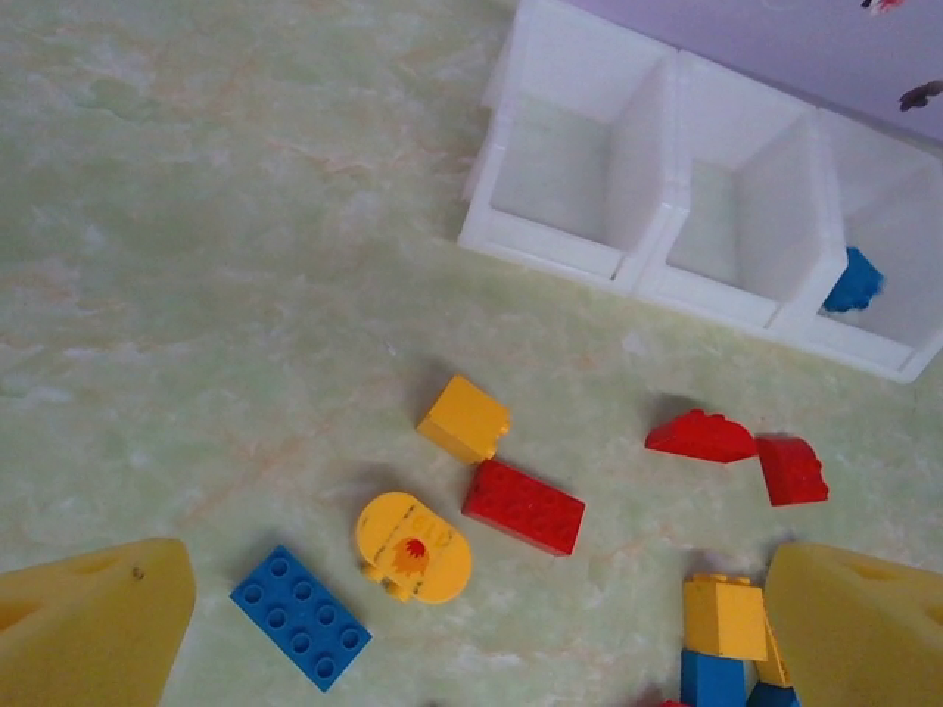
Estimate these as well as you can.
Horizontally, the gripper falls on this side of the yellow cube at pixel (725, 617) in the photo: left
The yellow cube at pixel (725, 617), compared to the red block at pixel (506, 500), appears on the right side in the image.
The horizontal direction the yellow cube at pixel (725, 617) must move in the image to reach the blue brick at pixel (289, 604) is left.
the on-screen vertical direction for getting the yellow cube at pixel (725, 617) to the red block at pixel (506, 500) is up
